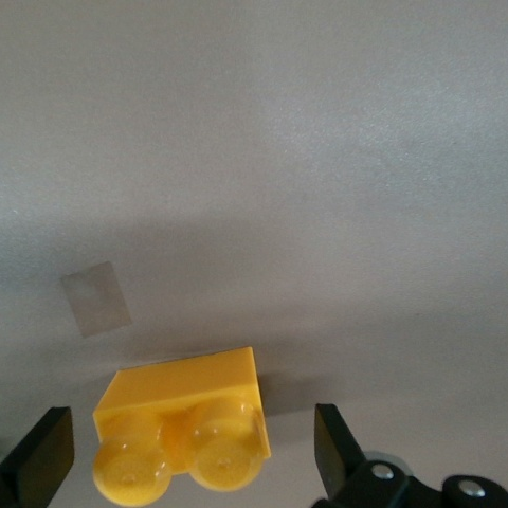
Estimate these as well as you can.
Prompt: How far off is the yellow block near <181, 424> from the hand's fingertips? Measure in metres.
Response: 0.011 metres

